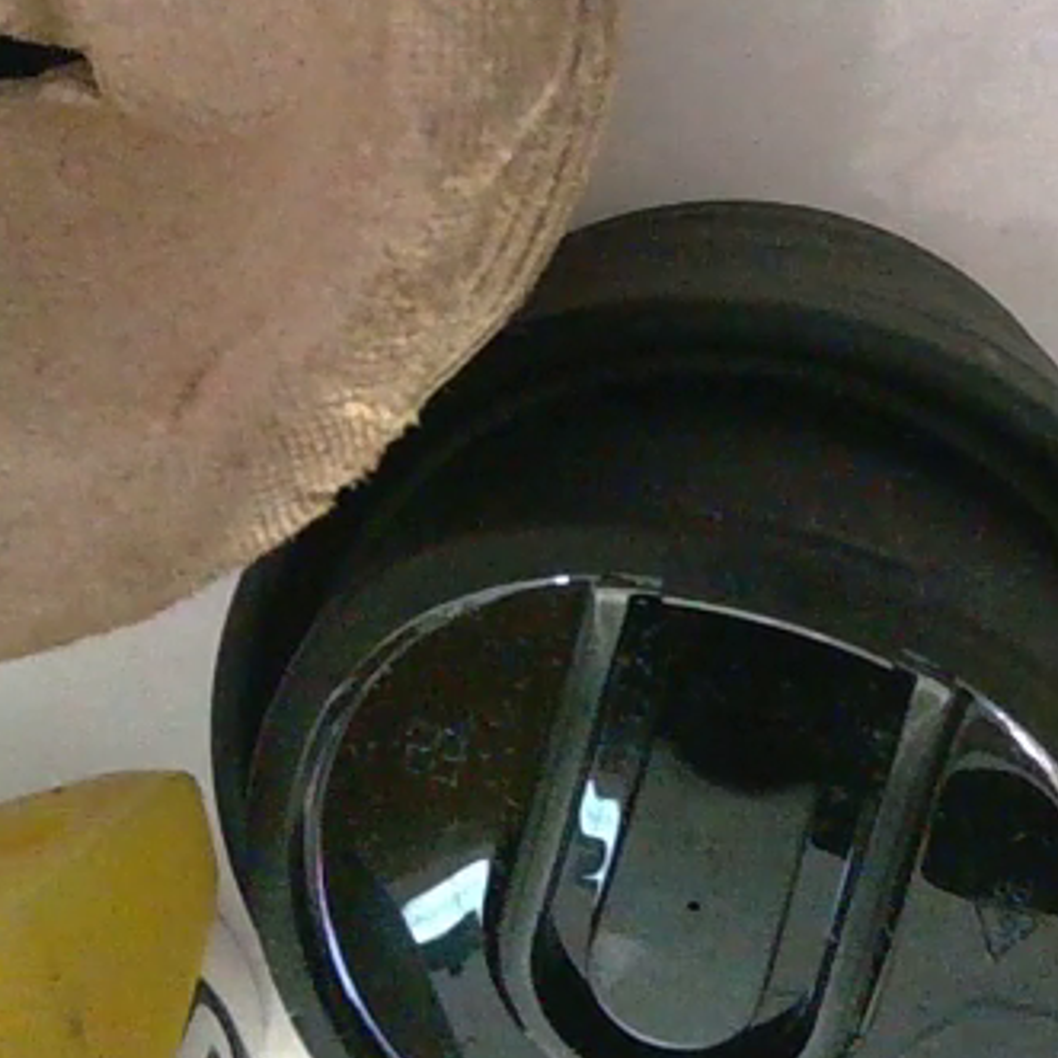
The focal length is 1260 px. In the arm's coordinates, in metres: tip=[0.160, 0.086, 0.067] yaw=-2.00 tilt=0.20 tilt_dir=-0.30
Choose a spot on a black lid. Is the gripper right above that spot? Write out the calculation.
Black lid: at (701, 851)
Where the gripper would land: (711, 839)
Gap right in the picture ≈ -0.001 m
Gap up in the picture ≈ 0.002 m
Picture right, in the arm's axes = (cos(yaw), sin(yaw)) = (cos(-2.00), sin(-2.00)) = (-0.416, -0.909)
Picture up, in the arm's axes = (-sin(yaw), cos(yaw)) = (0.909, -0.416)
Move = gap right × picture right + gap up × picture up = -0.001 × (-0.416, -0.909) + 0.002 × (0.909, -0.416) = (0.002, 0.000) m
New position = tip + move = (0.160, 0.086) + (0.002, 0.000) = (0.162, 0.086) m
Distance to move = √(0.002² + 0.000²) = 0.002 m
Lined up (within 0.02 m)? 0.002 < 0.02, so yes
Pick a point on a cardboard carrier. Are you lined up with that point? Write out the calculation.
Cardboard carrier: at (97, 103)
Where the gripper would land: (711, 839)
Gap right in the picture ≈ -0.045 m
Gap up in the picture ≈ 0.053 m
Picture right, in the arm's axes = (cos(yaw), sin(yaw)) = (cos(-2.00), sin(-2.00)) = (-0.416, -0.909)
Picture up, in the arm's axes = (-sin(yaw), cos(yaw)) = (0.909, -0.416)
Move = gap right × picture right + gap up × picture up = -0.045 × (-0.416, -0.909) + 0.053 × (0.909, -0.416) = (0.067, 0.019) m
New position = tip + move = (0.160, 0.086) + (0.067, 0.019) = (0.227, 0.105) m
Distance to move = √(0.067² + 0.019²) = 0.070 m
Lined up (within 0.02 m)? 0.070 ≥ 0.02, so no
